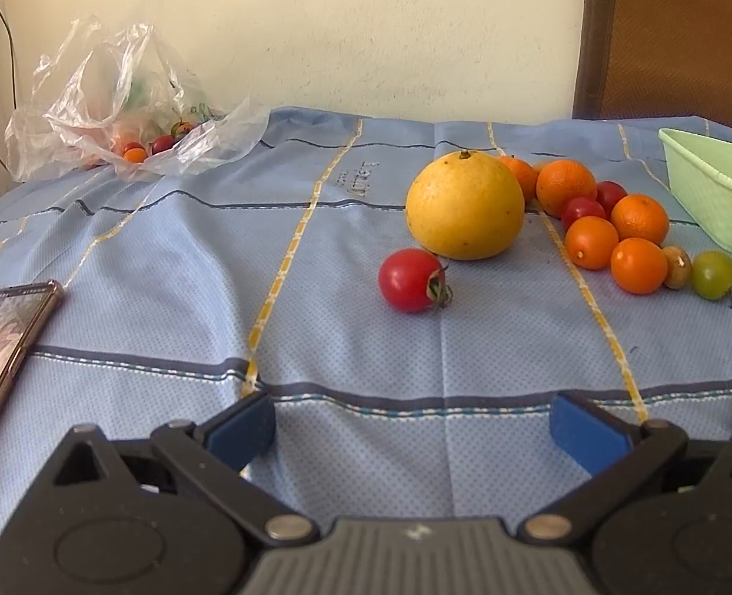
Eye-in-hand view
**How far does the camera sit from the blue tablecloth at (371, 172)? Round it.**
Approximately 35 centimeters.

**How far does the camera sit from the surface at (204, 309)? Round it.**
Approximately 20 centimeters.

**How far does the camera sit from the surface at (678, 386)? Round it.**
Approximately 14 centimeters.

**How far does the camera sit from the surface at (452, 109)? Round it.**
Approximately 50 centimeters.

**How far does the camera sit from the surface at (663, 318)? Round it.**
Approximately 18 centimeters.

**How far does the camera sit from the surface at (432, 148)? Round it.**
Approximately 41 centimeters.

